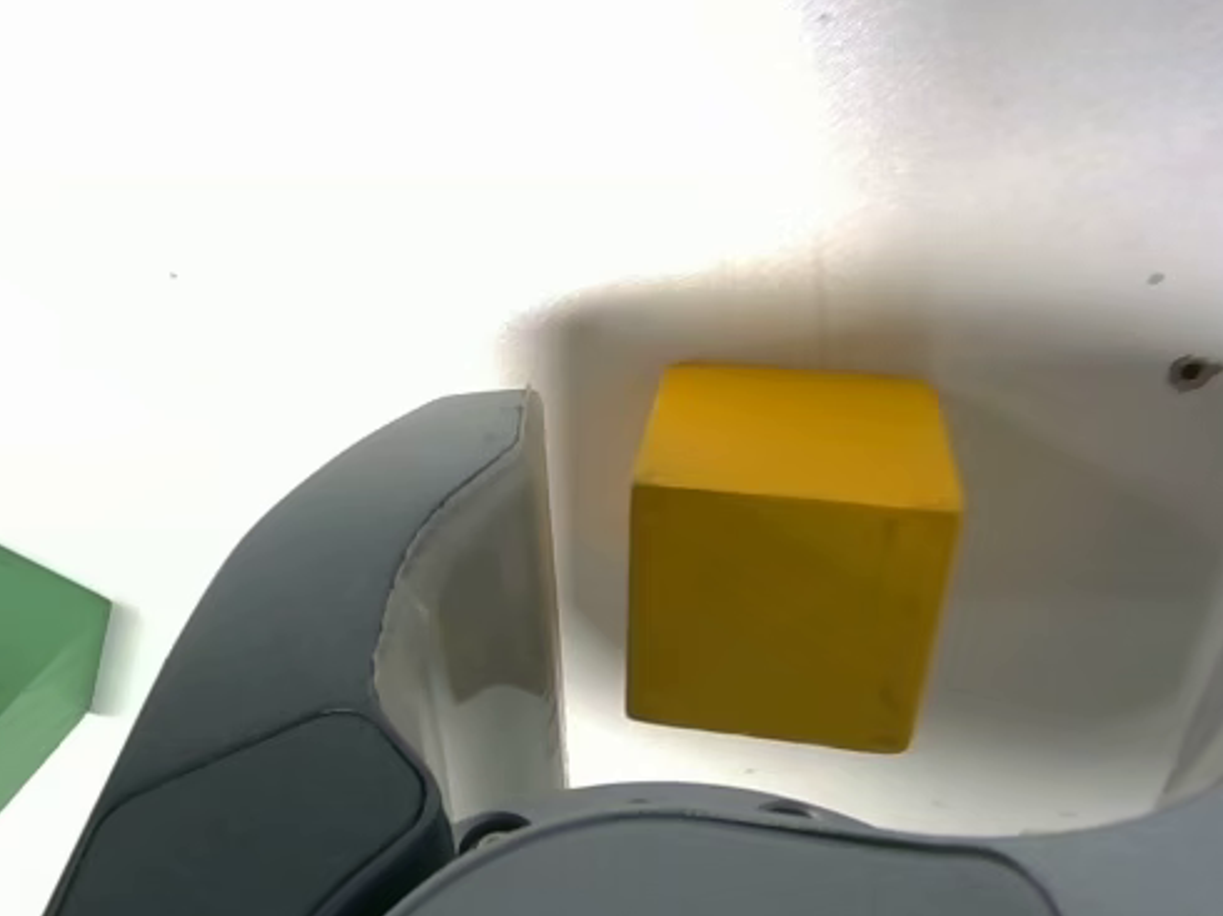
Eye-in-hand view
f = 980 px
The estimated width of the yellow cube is 3.9 centimetres.
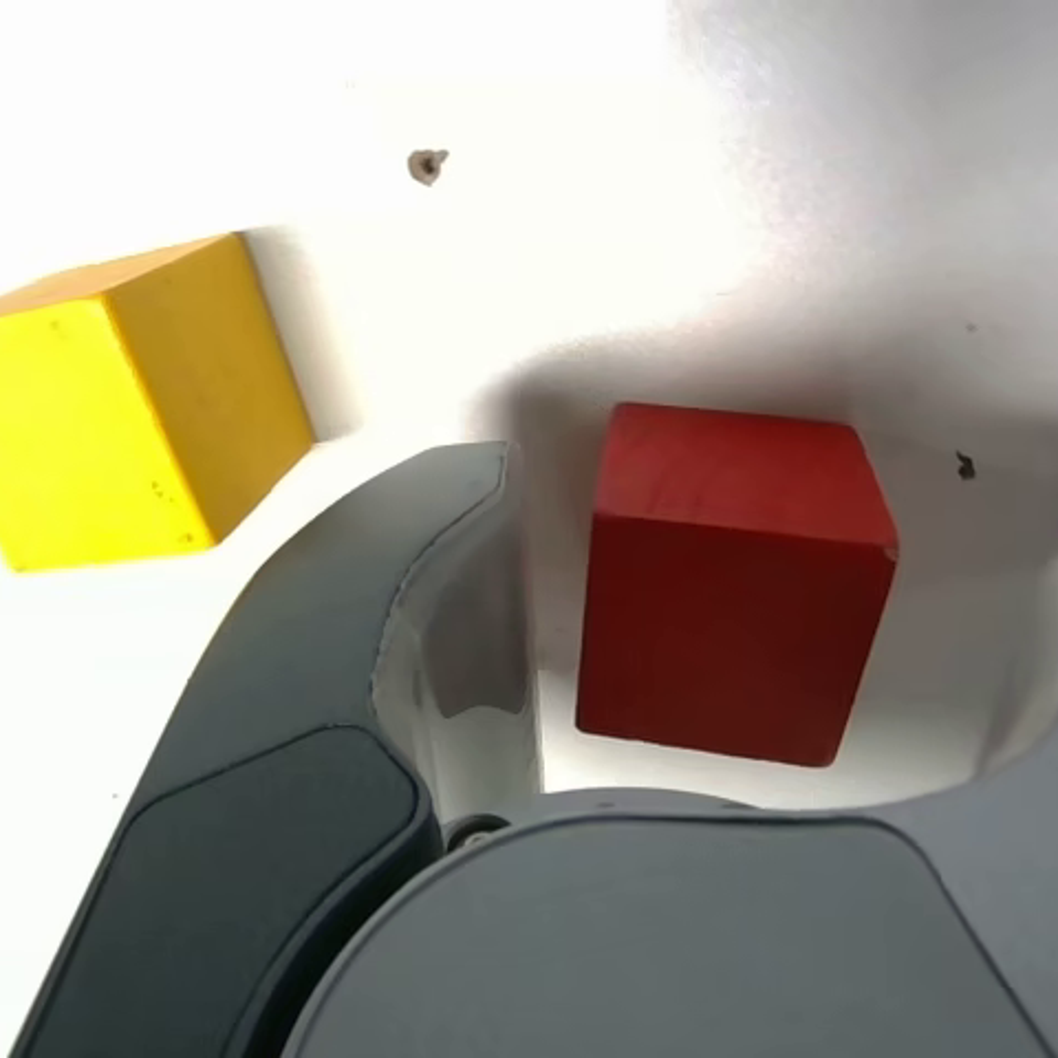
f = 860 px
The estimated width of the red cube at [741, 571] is 3.9 centimetres.
